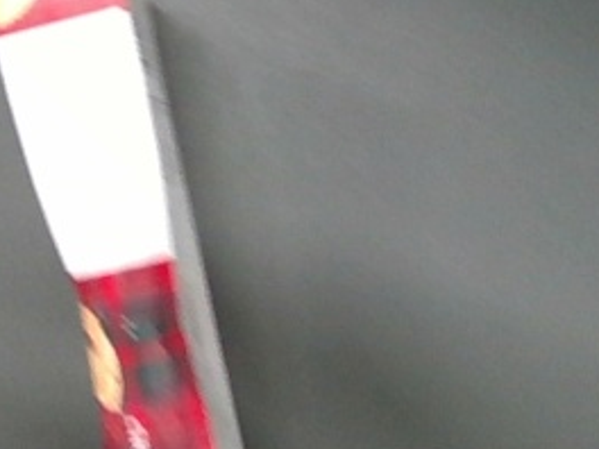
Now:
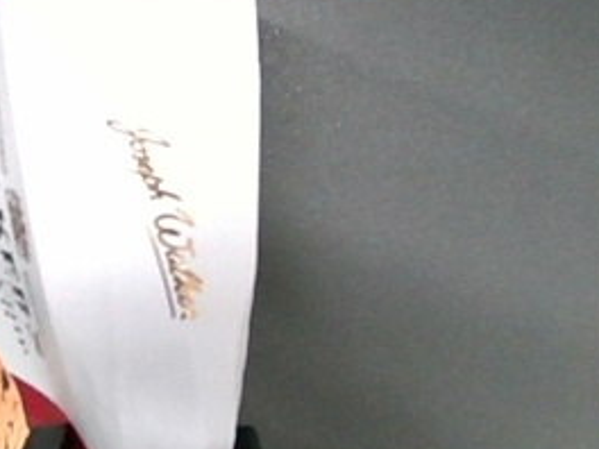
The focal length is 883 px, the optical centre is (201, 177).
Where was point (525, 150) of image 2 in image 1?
[449, 77]
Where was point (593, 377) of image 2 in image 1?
[502, 228]
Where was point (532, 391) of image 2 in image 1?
[460, 237]
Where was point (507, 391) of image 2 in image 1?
[443, 238]
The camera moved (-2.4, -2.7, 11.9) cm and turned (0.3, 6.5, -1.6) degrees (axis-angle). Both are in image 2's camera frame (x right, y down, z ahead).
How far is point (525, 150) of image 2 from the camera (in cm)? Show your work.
Match in image 1: (449, 77)
Lens distortion: small
With the camera's turn undone = (449, 77) rotated by (-0.3, -6.5, 1.6) degrees = (346, 90)
Parallax in x = 346 - 525 = -179 px
Pixels from centre = 346 - 201 = 145 px
Depth = (focal length * move right - pixels from centre * move ahead) / parallax = (883 * (-2.4) - 145 * 11.9) / (-179) = (-2119.2 - 1725.5) / (-179) = -3844.7 / (-179) = 21.5 cm
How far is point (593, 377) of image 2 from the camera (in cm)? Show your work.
Match in image 1: (502, 228)
Lens distortion: small
With the camera's turn undone = (502, 228) rotated by (-0.3, -6.5, 1.6) degrees = (392, 238)
Parallax in x = 392 - 593 = -201 px
Pixels from centre = 392 - 201 = 191 px
Depth = (focal length * move right - pixels from centre * move ahead) / parallax = (883 * (-2.4) - 191 * 11.9) / (-201) = (-2119.2 - 2272.9) / (-201) = -4392.1 / (-201) = 21.9 cm
